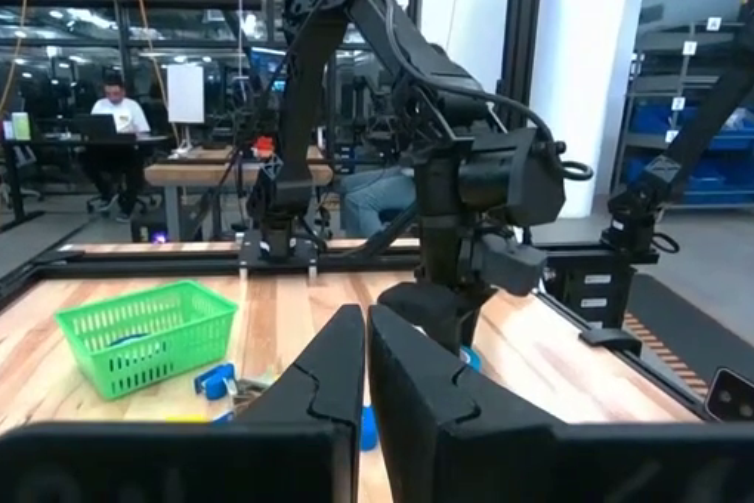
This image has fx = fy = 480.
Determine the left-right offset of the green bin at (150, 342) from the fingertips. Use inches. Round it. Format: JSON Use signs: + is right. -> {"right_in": -7}
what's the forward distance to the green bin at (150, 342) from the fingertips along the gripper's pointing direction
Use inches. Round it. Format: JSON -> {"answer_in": 11}
